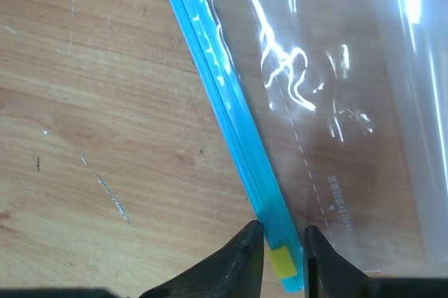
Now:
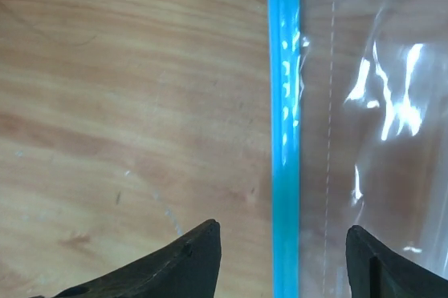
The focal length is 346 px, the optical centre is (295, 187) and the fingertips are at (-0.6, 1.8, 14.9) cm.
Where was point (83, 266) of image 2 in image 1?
[6, 247]
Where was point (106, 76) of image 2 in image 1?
out of view
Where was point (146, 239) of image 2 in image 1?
[80, 213]
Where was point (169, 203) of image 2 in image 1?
[101, 169]
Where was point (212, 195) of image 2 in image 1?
[153, 158]
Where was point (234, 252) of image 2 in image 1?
[183, 226]
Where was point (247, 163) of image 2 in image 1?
[192, 118]
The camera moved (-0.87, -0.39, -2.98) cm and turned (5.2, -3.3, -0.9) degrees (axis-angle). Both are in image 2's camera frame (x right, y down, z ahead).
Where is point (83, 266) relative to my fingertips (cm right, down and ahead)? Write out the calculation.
Match in image 1: (6, 247)
Lens distortion: small
With the camera's turn undone = (6, 247) rotated by (-5.2, 3.3, 0.9) degrees = (32, 272)
Parallax in x = 32 - 83 = -51 px
Pixels from centre = 32 - 295 = -263 px
Depth = (focal length * move right - pixels from centre * move ahead) / parallax = (346 * (-0.87) - (-263) * (-2.98)) / (-51) = (-301.02 - 783.74) / (-51) = -1084.76 / (-51) = 21.3 cm
Right of the camera ~ -13.3 cm
Down from the camera ~ 4.9 cm
Offset = (right, down, depth) - fingertips = (-13.3, 4.9, 21.3) - (-0.6, 1.8, 14.9) = (-12.7, 3.1, 6.4) cm
If I closed now, would that point be between the fingertips? no
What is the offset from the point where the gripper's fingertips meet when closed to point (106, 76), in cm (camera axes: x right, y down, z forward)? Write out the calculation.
Match in image 1: out of view, so can't triangulate
Depth ~ 17.1 cm
Right of the camera ~ -9.5 cm
Down from the camera ~ -5.6 cm
Offset = (right, down, depth) - fingertips = (-9.5, -5.6, 17.1) - (-0.6, 1.8, 14.9) = (-8.9, -7.4, 2.2) cm
If I closed now, would that point be between the fingertips? no
